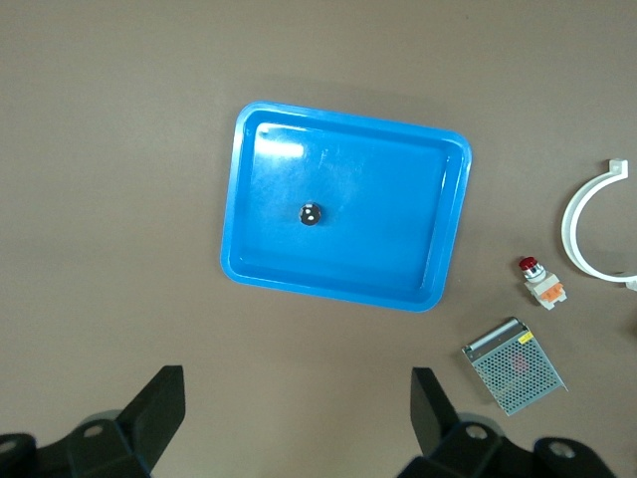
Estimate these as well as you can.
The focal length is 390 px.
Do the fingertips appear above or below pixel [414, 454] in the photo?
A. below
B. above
B.
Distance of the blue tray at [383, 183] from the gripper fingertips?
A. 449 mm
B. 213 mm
A.
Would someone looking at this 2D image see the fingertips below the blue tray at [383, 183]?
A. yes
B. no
A.
